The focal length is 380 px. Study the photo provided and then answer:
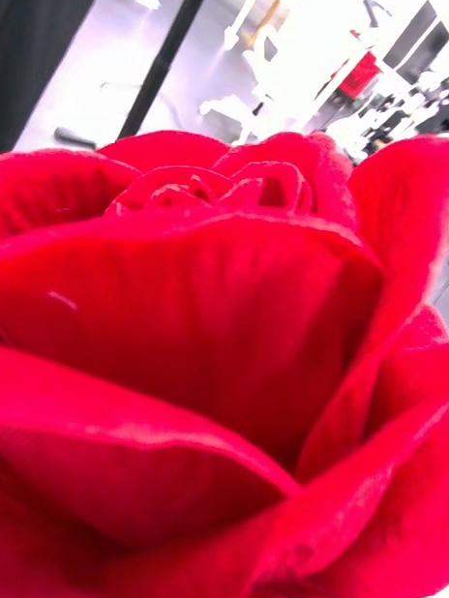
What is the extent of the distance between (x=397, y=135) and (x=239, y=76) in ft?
7.73

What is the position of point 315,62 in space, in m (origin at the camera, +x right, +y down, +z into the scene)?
(0.639, -1.657, 2.628)

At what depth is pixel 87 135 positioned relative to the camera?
1996 millimetres

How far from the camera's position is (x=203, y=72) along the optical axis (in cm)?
348.9

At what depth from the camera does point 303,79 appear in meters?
2.71

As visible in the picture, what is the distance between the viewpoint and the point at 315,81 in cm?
274.2

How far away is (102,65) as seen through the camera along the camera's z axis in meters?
2.51

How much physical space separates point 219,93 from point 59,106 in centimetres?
182.2

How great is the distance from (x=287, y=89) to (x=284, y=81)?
2.65 inches

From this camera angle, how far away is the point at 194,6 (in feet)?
4.34

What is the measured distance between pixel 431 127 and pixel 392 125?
1.032 ft

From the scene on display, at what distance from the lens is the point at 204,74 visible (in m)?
3.47

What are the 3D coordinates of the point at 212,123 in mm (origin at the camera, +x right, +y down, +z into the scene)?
(-96, -1393, 2988)

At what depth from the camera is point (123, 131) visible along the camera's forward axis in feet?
5.30

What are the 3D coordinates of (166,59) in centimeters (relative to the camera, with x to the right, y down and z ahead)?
(-21.9, -91.1, 142.5)

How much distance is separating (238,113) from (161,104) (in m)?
0.74

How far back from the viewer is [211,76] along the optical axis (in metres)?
3.53

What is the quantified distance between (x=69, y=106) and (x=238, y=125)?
5.189 ft
